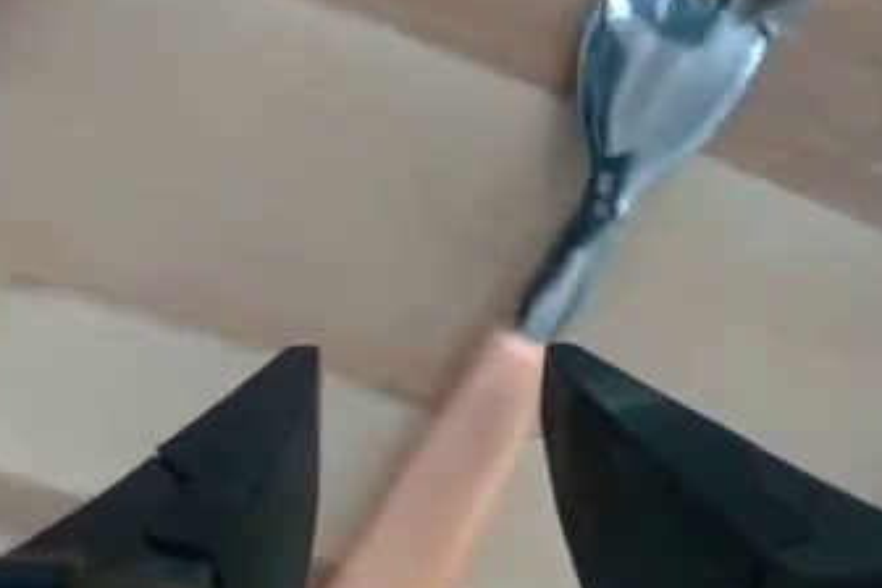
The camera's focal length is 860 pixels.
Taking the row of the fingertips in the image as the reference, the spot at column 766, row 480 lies below it.
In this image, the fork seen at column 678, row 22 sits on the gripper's right.
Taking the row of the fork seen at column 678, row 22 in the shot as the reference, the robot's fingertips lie below it.
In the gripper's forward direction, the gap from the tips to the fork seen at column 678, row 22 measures 2 centimeters.
